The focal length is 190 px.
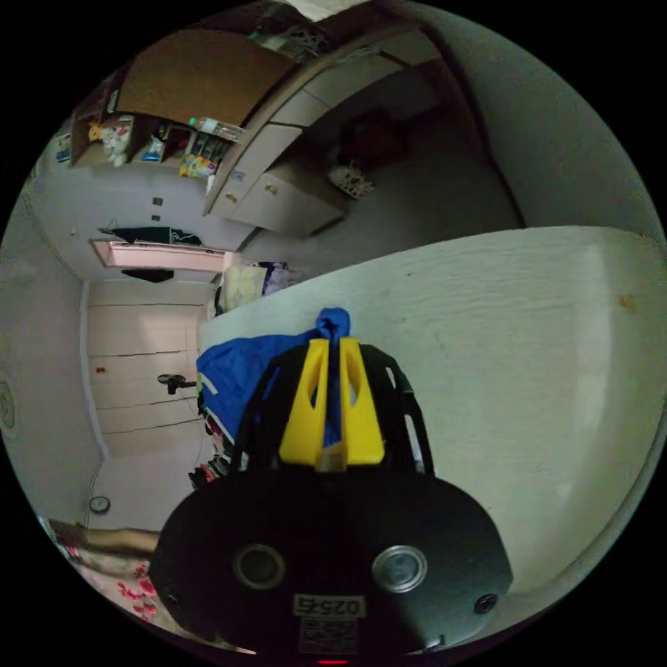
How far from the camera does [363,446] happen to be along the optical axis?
62 millimetres

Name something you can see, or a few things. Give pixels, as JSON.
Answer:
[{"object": "table", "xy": [528, 361]}, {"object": "blue pants", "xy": [235, 375]}]
